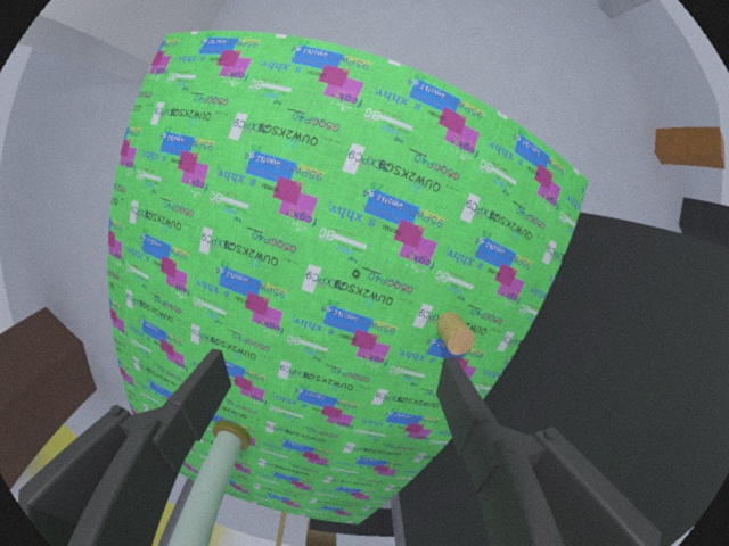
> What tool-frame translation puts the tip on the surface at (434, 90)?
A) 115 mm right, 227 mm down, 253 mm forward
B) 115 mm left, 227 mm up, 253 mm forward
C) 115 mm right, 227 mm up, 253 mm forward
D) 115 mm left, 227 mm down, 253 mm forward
C
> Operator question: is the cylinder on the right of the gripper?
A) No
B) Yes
B
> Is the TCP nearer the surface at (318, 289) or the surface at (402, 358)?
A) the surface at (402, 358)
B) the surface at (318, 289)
B
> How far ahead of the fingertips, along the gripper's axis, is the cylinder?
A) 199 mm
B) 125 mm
A
